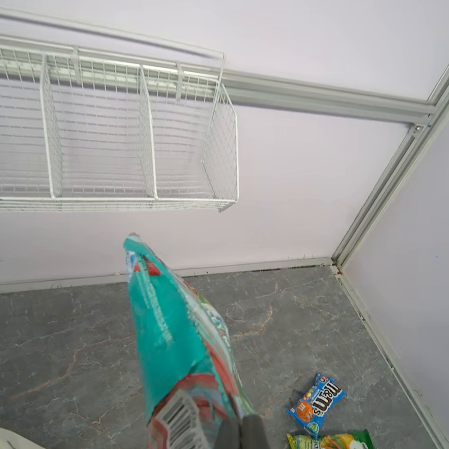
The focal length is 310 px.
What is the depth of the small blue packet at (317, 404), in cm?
57.9
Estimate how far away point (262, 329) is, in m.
0.649
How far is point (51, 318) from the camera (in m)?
0.559
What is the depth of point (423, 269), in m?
0.666
